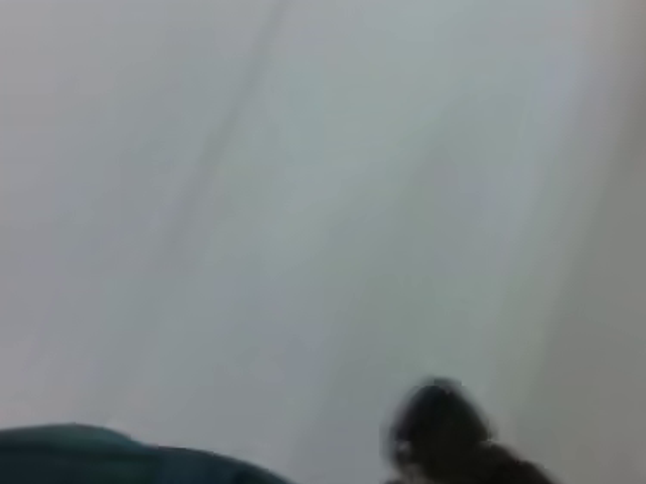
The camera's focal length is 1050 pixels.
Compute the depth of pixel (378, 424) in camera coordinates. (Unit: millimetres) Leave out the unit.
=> 1197
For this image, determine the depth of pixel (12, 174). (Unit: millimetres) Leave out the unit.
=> 597
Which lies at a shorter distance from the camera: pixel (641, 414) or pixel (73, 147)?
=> pixel (73, 147)
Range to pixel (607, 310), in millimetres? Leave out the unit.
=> 1647
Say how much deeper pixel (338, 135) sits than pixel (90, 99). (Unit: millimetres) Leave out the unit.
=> 285
